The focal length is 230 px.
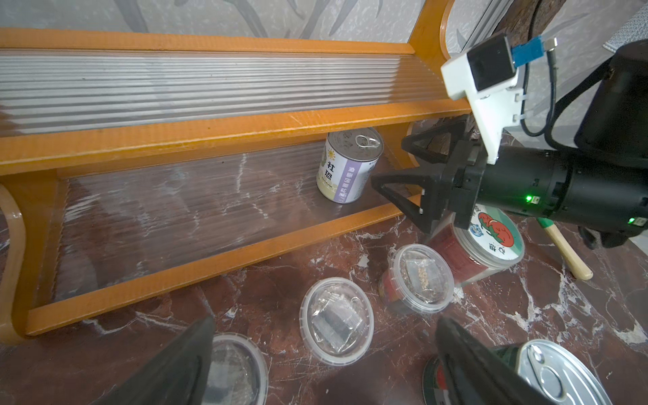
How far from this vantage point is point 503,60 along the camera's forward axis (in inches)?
6.82

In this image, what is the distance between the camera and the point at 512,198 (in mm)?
203

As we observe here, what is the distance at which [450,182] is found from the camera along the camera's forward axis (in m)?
0.192

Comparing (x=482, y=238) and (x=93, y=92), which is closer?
(x=93, y=92)

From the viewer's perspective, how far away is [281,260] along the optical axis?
28.9 cm

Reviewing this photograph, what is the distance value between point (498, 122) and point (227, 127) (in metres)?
0.230

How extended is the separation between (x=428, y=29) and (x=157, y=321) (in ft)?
1.531

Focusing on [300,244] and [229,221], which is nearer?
[300,244]

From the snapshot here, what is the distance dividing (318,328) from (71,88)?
26.2 centimetres

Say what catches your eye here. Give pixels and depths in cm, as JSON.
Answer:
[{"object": "labelled tin can", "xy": [348, 167], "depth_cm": 28.4}]

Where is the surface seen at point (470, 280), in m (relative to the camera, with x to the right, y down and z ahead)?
(0.193, 0.096, 0.296)

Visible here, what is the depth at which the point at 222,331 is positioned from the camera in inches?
9.28

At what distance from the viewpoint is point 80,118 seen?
0.155m

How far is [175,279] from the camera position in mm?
233

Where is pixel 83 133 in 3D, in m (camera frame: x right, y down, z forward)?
(-0.149, -0.040, 0.141)

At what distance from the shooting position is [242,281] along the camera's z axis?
266mm

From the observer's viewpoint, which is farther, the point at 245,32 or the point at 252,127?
the point at 245,32

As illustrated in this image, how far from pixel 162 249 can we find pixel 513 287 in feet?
1.585
